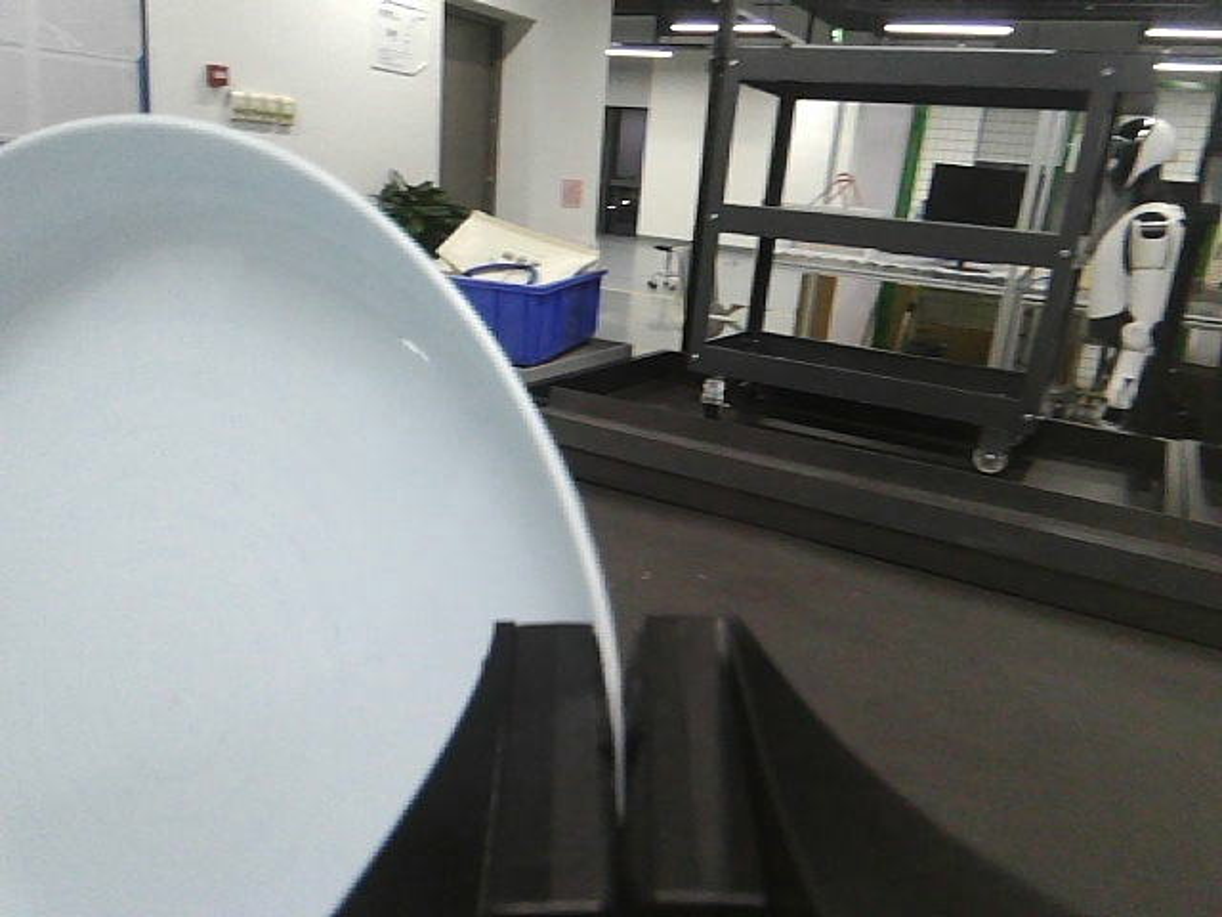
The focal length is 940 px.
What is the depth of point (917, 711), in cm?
77.8
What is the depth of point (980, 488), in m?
1.150
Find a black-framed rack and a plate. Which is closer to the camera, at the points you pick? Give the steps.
Black-framed rack: at (888, 386), depth ≈ 165.6 cm
Plate: at (287, 486), depth ≈ 16.1 cm
Compare the depths: 16.1 < 165.6
Closer to the camera: plate
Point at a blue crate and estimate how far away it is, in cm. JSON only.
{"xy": [537, 319], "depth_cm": 185.5}
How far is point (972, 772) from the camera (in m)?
0.704
